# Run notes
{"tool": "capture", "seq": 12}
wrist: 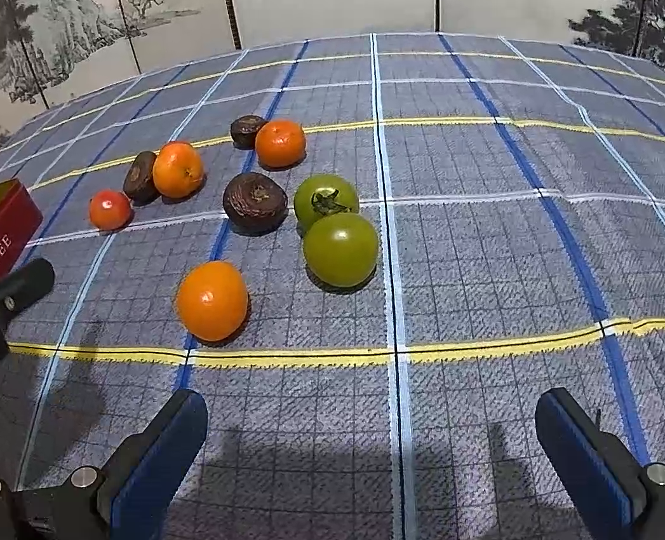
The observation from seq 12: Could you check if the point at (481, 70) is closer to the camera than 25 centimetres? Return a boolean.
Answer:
false
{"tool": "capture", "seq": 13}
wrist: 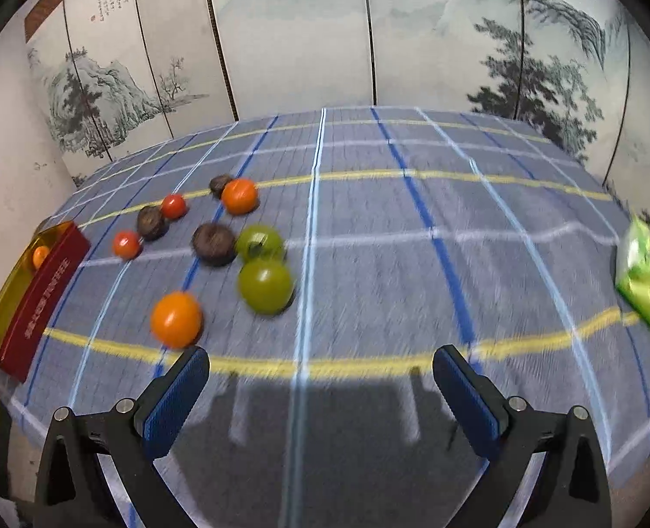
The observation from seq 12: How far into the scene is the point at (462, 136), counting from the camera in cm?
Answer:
29.8 centimetres
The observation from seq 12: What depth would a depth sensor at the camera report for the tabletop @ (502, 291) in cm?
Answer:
18.9 centimetres
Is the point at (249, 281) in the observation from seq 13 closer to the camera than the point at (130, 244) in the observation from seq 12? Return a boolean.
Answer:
true
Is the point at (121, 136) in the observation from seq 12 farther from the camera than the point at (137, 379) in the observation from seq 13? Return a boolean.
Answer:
true
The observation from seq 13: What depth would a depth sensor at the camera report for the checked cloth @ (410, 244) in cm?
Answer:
21.4 centimetres
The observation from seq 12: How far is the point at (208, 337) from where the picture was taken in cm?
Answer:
18.3 centimetres
